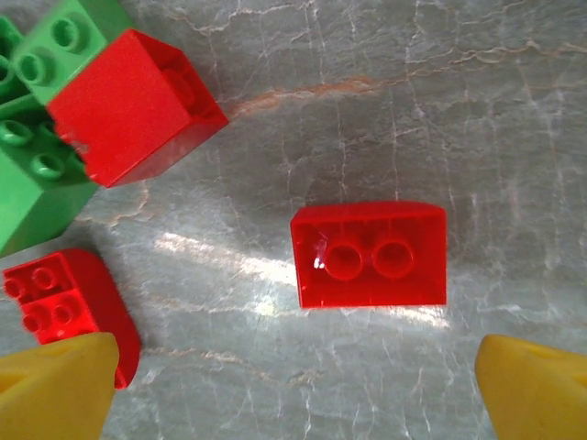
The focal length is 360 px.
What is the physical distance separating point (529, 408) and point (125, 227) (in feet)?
0.490

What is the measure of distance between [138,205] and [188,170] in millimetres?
28

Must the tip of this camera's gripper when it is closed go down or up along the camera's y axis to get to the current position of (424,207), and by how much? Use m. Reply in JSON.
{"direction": "up", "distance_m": 0.038}

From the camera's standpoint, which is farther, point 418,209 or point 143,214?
point 143,214

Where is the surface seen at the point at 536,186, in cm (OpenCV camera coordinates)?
(8.2, -1.0, 12.2)

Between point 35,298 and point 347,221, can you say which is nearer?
point 347,221

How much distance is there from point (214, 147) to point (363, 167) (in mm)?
57

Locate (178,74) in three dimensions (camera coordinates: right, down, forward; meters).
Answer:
(-0.039, -0.047, 0.117)

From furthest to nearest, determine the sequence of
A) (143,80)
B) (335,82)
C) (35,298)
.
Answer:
(35,298) → (335,82) → (143,80)

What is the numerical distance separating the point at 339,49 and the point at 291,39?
17 mm

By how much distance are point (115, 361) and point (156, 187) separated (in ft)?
0.241

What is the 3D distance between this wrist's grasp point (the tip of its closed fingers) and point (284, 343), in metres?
0.063

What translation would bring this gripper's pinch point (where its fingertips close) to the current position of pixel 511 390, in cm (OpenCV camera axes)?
(4.8, 0.4, -1.4)

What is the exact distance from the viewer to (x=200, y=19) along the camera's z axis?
12.7 cm

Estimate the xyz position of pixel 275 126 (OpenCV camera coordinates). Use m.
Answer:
(-0.008, -0.033, 0.132)

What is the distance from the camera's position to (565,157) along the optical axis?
0.389 ft

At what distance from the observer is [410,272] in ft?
0.383

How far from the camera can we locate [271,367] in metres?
0.157

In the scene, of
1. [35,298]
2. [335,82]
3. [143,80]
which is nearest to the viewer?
[143,80]

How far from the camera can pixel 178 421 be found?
0.569ft

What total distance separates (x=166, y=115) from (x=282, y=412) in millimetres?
136

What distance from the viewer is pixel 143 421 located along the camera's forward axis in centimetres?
17.7

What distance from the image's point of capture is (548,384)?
6.8cm

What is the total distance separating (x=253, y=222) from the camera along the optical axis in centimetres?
14.2

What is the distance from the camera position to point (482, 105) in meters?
0.119

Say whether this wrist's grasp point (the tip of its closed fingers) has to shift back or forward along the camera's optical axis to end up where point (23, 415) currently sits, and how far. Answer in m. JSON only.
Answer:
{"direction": "back", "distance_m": 0.031}

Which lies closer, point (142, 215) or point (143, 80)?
point (143, 80)
